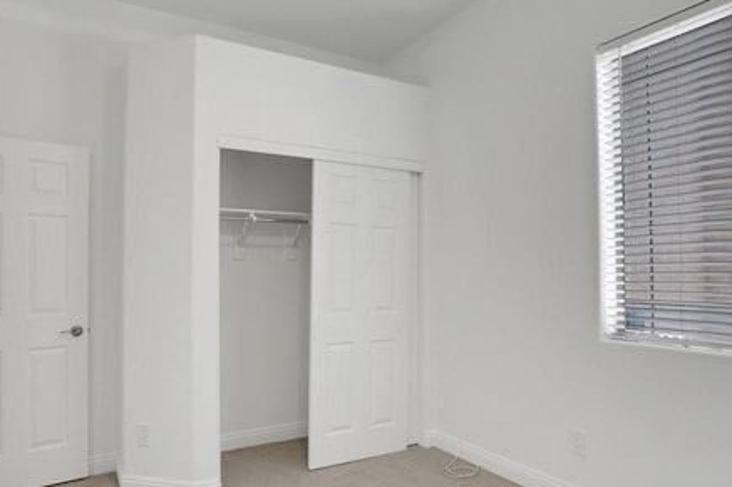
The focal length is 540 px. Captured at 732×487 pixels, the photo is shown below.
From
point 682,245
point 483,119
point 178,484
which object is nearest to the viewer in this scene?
point 682,245

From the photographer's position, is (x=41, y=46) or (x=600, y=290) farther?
(x=41, y=46)

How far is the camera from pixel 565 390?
2.80 meters

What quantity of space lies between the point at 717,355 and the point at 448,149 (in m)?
2.08

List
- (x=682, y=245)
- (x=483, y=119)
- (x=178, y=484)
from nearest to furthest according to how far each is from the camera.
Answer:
(x=682, y=245) < (x=178, y=484) < (x=483, y=119)

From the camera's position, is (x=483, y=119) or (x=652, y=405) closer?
(x=652, y=405)

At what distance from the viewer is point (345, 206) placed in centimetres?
347

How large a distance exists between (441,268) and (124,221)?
2009mm

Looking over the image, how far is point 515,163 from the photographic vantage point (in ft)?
10.5

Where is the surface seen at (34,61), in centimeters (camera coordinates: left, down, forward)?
(195, -106, 324)

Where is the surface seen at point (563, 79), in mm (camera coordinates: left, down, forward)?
(-1047, -861, 2929)

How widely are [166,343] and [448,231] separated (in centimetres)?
192

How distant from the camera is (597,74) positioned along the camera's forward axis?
2.75m

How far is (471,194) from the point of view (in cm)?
348

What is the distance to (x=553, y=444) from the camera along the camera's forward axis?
2.84m

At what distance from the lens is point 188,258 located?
2.90 meters

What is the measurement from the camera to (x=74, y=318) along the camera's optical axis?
10.3ft

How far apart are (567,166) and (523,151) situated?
12.8 inches

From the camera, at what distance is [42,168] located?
3.10m

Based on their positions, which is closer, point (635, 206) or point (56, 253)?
point (635, 206)

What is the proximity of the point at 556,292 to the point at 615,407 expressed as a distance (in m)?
0.65

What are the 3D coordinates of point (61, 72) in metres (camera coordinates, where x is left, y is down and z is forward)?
(1.83, -1.01, 3.30)

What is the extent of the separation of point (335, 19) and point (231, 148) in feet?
4.35
